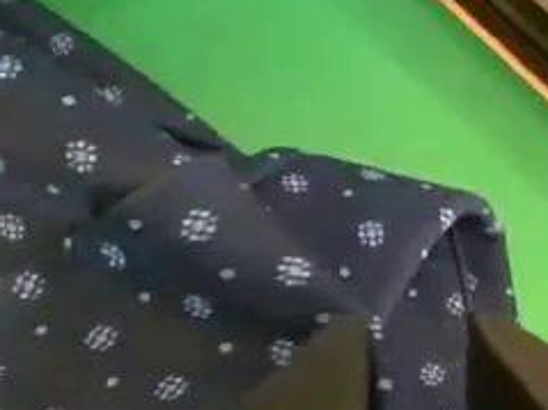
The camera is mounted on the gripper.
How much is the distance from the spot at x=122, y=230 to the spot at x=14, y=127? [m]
It's about 0.031m.

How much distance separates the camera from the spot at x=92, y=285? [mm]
Roughly 153mm from the viewpoint.

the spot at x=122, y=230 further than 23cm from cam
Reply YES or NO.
NO

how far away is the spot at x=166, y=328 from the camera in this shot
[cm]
Roughly 14.9cm from the viewpoint.

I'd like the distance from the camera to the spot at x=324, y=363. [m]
The camera is 0.083m from the spot at x=324, y=363.

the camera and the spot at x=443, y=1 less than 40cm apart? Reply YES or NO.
YES

